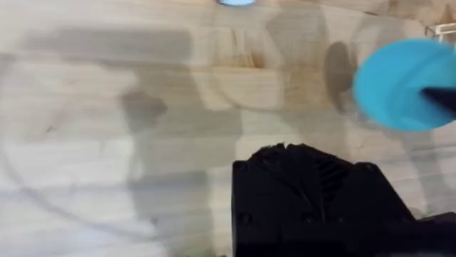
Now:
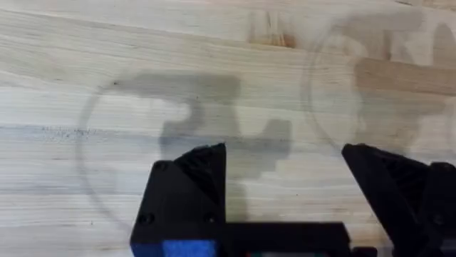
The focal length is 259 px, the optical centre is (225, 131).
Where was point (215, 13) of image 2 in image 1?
[171, 33]
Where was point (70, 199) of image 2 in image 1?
out of view
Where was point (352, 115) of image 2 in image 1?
[321, 133]
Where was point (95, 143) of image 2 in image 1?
[30, 206]
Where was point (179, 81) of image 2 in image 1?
[134, 118]
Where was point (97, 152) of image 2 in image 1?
[35, 216]
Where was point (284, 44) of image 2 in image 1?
[253, 65]
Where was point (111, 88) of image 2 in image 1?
[43, 137]
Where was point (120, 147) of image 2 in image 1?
[66, 205]
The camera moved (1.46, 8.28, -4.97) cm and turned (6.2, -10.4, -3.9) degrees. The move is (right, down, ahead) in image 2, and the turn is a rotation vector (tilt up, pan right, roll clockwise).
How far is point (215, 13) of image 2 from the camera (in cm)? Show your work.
In image 1: (171, 33)
Lens distortion: small
With the camera's turn undone = (171, 33) rotated by (-6.2, 10.4, 3.9) degrees = (225, 64)
Disparity in y = 64 − 13 = 51 px
Pixels from centre = 64 − 131 = -67 px
Depth = (focal length × move down − pixels from centre × move ahead) / disparity = (259 × 8.28 − (-67) × (-4.97)) / 51 = (2144.52 − 332.99) / 51 = 1811.53 / 51 = 35.5 cm
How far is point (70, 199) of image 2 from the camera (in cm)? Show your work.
In image 1: out of view, so can't triangulate
Estimated depth ≈ 35.5 cm
